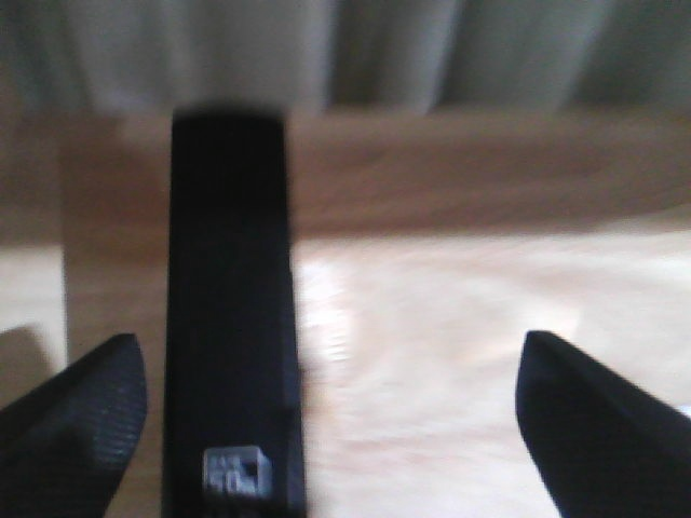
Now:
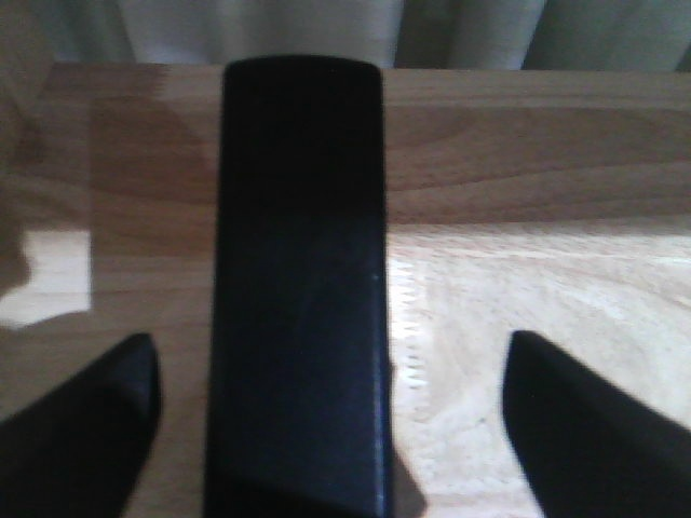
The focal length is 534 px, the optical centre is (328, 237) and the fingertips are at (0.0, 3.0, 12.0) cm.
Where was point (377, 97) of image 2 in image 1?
[281, 141]
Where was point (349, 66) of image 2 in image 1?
[260, 121]
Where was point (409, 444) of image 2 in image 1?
[333, 404]
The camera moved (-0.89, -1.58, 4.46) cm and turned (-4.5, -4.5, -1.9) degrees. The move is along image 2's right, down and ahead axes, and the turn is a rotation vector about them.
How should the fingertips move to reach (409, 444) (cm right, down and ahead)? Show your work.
Same point in image 1: (333, 404)
Lens distortion: small
Without the rotation = (333, 404) rotated by (4.5, 4.5, 1.9) degrees = (370, 360)
Disparity in y = 360 - 444 = -84 px
Pixels from centre = 360 - 237 = 123 px
Depth = (focal length · move down - pixels from centre · move ahead) / disparity = (534 · (-1.58) - 123 · 4.46) / (-84) = (-843.72 - 548.58) / (-84) = -1392.3 / (-84) = 16.6 cm
Right of the camera = (x - centre x) · depth / focal length = (409 - 328) · 16.6 / 534 = 2.5 cm
Down from the camera = (y - centre y) · depth / focal length = (444 - 237) · 16.6 / 534 = 6.4 cm
From the fingertips = (right, down, depth) - fingertips = (2.5, 6.4, 16.6) - (0.0, 3.0, 12.0) = (2.5, 3.4, 4.6) cm
Between the fingers? no
